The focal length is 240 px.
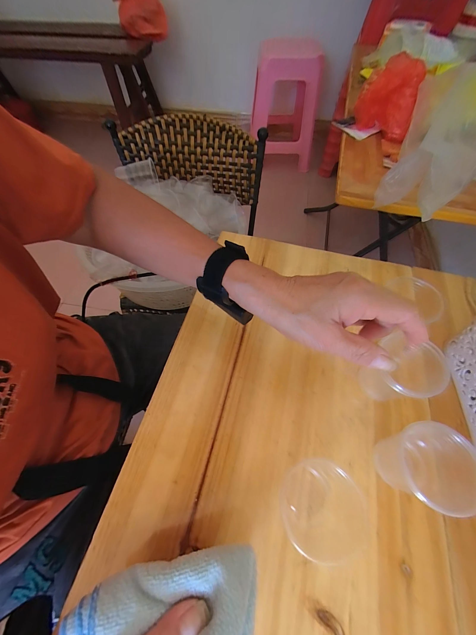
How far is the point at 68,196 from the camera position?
0.205 m

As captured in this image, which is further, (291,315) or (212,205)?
(212,205)

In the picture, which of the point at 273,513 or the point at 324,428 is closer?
the point at 273,513

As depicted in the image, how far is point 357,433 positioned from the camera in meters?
0.267

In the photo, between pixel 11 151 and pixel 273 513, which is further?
pixel 273 513

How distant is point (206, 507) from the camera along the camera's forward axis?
9.16 inches

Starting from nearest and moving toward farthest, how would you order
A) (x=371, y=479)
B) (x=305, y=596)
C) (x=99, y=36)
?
(x=305, y=596) → (x=371, y=479) → (x=99, y=36)

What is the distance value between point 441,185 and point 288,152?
1345mm

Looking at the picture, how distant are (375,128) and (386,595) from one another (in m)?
0.778

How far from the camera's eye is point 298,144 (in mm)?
1362

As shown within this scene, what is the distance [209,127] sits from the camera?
1.826 ft

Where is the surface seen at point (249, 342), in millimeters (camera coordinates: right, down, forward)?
(16, 34, 320)

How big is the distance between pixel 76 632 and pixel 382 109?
2.781 feet

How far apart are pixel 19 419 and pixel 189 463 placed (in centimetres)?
15.7

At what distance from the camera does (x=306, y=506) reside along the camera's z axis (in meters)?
0.234

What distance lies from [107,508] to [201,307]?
24.3 cm

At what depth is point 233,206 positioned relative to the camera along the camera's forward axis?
1.747 ft

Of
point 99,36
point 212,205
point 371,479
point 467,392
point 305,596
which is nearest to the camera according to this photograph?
point 305,596

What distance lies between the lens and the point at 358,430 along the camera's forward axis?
26.8cm

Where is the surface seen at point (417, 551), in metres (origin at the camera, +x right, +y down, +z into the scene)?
(0.163, 0.212, 0.215)

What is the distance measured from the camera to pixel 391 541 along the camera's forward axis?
0.220 metres

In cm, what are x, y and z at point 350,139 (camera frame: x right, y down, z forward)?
(25.6, -40.4, 53.8)

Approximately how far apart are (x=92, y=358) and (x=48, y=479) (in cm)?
14.1
